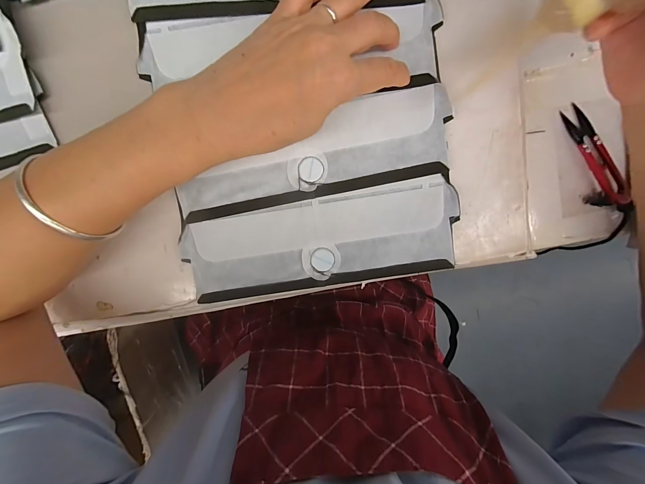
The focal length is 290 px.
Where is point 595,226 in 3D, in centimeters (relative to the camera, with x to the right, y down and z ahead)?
(26.6, -1.6, 28.5)

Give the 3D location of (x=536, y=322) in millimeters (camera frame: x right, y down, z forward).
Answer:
(755, 283, 1033)

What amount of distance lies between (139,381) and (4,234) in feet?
0.948

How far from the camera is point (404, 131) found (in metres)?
0.249

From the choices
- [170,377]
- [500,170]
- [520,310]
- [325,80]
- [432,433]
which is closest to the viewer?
[325,80]

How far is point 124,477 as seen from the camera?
0.656 ft

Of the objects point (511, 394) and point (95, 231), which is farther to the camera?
point (511, 394)

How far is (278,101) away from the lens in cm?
17.6

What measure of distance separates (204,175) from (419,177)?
18.8 cm

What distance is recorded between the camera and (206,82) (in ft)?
0.568

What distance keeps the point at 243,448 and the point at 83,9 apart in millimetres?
356

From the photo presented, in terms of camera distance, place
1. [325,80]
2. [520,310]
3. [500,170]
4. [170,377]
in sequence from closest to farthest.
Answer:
[325,80], [500,170], [170,377], [520,310]

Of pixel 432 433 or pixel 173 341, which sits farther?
pixel 173 341

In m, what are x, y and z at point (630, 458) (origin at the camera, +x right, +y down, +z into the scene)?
(0.214, 0.151, 0.203)

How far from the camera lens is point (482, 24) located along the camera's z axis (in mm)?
233

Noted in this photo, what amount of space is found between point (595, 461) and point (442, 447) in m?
0.109

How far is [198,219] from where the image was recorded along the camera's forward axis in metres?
0.259

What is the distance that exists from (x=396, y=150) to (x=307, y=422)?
232 mm

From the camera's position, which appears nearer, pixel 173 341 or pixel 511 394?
pixel 173 341

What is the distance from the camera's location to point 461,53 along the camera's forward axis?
23.9 centimetres

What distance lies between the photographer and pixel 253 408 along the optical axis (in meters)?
0.240

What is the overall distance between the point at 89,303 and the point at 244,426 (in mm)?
180

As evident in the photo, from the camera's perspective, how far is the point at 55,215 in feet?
0.566
